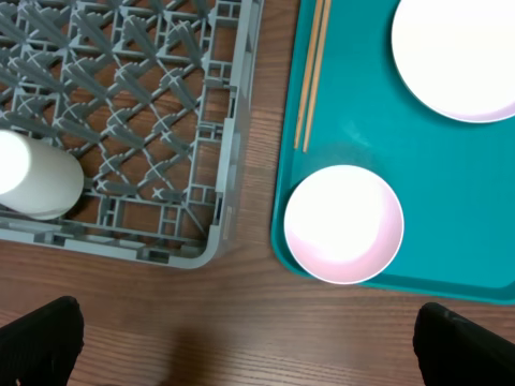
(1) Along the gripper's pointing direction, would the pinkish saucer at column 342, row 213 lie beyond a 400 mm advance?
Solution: no
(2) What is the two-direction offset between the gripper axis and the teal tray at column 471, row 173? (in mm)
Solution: To line the gripper up with the teal tray at column 471, row 173 in its own frame, it should move 252 mm to the right and 80 mm down.
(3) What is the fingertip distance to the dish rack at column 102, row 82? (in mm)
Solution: Around 394 mm to the dish rack at column 102, row 82.
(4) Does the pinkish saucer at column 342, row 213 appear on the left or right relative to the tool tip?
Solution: Right.
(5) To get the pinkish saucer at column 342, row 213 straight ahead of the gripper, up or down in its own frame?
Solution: In the gripper frame, pointing straight at the pinkish saucer at column 342, row 213 requires the gripper to move down.
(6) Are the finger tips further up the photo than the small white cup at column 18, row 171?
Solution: No.
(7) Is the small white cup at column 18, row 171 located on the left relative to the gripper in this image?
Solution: yes
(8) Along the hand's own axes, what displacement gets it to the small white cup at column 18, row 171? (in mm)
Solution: You'd move 189 mm to the left, 36 mm down and 190 mm forward.
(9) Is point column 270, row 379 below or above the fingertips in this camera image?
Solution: In the camera image, point column 270, row 379 is below the fingertips.
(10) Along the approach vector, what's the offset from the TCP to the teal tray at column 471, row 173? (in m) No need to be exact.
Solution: It's 0.29 m.
